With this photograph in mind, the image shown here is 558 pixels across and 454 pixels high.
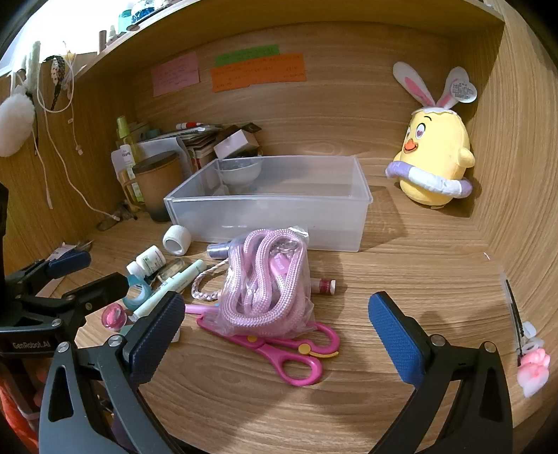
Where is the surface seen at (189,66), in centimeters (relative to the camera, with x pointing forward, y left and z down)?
(37.8, 20.7, -38.1)

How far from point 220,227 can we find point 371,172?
0.351 meters

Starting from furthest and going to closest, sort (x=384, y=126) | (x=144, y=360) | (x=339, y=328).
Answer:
(x=384, y=126), (x=339, y=328), (x=144, y=360)

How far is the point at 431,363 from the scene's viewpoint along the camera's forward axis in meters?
0.052

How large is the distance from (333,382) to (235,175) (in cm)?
36.8

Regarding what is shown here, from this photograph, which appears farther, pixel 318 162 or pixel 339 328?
pixel 318 162

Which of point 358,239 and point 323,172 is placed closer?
point 358,239

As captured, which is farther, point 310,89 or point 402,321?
point 310,89

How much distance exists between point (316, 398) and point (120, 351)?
0.458ft

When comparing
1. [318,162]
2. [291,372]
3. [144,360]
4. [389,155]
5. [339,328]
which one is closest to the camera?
[144,360]

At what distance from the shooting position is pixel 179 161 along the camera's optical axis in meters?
0.378

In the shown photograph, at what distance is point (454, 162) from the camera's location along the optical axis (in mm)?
240

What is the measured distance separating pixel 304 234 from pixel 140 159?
1.211 feet

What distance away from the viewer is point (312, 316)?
18.1cm

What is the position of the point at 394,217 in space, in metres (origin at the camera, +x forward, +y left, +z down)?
(0.314, -0.185, -0.017)

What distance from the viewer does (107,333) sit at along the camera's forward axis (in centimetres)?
17.2

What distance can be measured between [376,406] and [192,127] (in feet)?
1.883

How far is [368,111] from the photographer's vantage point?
37.5cm

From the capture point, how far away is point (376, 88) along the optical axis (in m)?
0.341

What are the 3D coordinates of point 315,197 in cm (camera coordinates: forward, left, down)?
(22.5, -3.8, -3.1)

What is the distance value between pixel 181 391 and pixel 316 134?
477mm

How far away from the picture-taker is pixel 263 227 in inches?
10.37

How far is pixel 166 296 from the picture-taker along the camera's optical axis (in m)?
0.096
